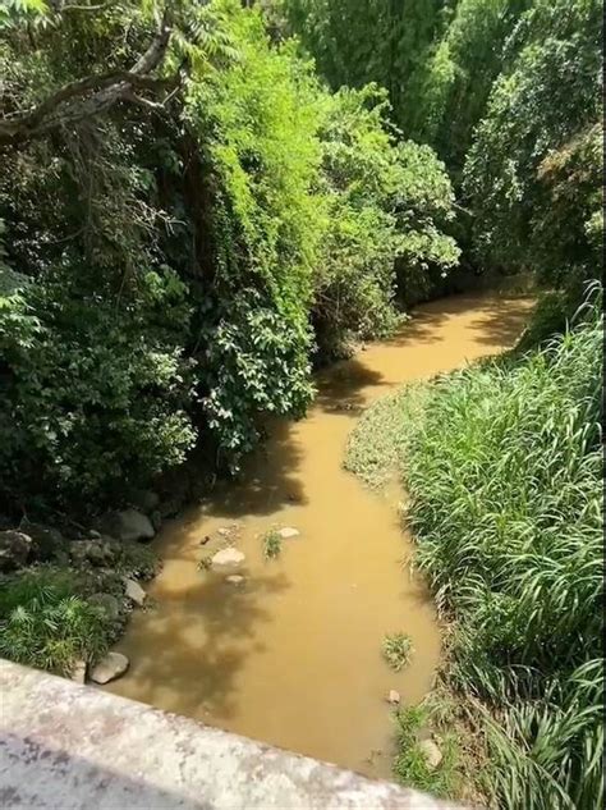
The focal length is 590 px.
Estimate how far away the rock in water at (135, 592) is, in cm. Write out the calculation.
Edge pixels: (123, 580), (144, 602)
Physical size ≈ 19.6 cm
Apparent size = √((144 − 123)² + (602 − 580)²) = 30 px
Depth = focal length × physical size ÷ apparent size = 590 × 19.6 ÷ 30 = 385.5 cm
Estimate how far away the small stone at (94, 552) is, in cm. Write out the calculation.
Edge pixels: (68, 551), (121, 553)
Physical size ≈ 35.5 cm
Apparent size = √((121 − 68)² + (553 − 551)²) = 53 px
Depth = focal length × physical size ÷ apparent size = 590 × 35.5 ÷ 53 = 395.2 cm
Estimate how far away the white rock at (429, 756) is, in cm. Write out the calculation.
Edge pixels: (423, 739), (436, 768)
Physical size ≈ 14.1 cm
Apparent size = √((436 − 423)² + (768 − 739)²) = 32 px
Depth = focal length × physical size ÷ apparent size = 590 × 14.1 ÷ 32 = 260.0 cm
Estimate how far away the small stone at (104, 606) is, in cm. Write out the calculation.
Edge pixels: (91, 595), (118, 618)
Physical size ≈ 21.7 cm
Apparent size = √((118 − 91)² + (618 − 595)²) = 35 px
Depth = focal length × physical size ÷ apparent size = 590 × 21.7 ÷ 35 = 365.8 cm
